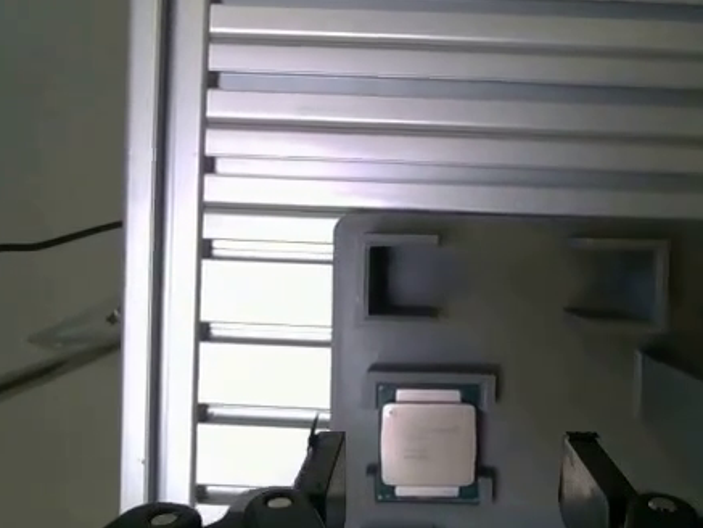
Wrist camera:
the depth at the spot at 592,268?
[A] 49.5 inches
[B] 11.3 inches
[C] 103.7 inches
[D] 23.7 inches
B
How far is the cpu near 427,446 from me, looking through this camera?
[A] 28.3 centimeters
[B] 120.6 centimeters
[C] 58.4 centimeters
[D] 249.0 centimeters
A
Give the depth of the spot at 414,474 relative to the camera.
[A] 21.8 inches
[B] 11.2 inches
B
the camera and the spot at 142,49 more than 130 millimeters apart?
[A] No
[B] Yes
B
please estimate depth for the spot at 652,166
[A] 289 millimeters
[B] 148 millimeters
A
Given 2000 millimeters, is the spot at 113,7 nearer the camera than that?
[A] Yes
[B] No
A
